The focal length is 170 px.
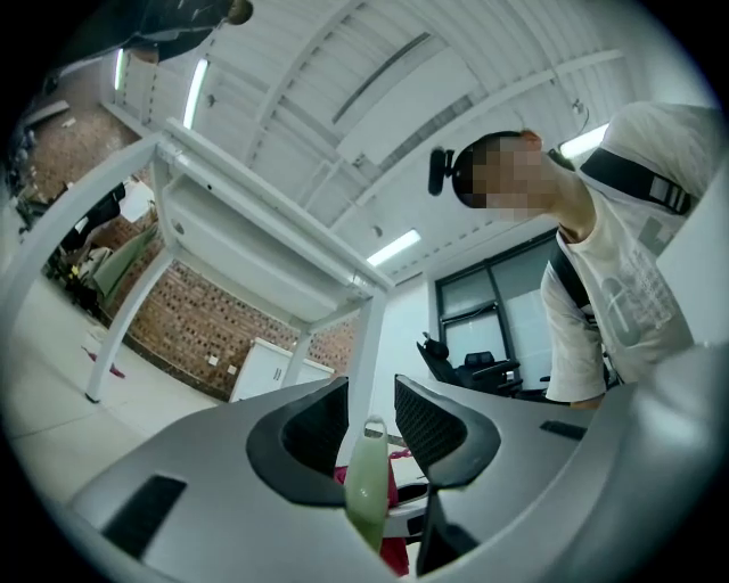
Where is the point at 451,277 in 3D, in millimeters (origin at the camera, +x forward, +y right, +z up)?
(2890, 1428, 246)

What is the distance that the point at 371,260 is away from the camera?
2.743m

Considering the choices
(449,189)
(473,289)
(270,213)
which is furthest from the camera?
(473,289)

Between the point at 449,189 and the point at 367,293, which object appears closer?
the point at 367,293

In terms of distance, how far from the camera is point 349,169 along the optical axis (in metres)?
2.063

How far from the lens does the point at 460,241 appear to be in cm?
260.1

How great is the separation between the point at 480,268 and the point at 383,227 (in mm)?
1745

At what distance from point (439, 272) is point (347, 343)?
80.68 inches

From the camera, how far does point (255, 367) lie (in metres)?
1.483

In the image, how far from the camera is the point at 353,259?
435mm

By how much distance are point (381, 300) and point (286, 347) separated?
2.230 meters

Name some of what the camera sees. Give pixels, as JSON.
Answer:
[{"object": "cloth", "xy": [393, 484]}, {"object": "handle", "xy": [367, 491]}]

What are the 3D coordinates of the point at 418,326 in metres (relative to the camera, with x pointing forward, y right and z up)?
(2.514, 0.713, -0.533)

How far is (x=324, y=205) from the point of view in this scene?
2552mm

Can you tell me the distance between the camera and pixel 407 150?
1767 mm

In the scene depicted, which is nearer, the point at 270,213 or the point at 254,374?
the point at 270,213

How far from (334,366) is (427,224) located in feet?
8.879

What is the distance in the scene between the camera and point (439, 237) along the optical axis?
2678 millimetres
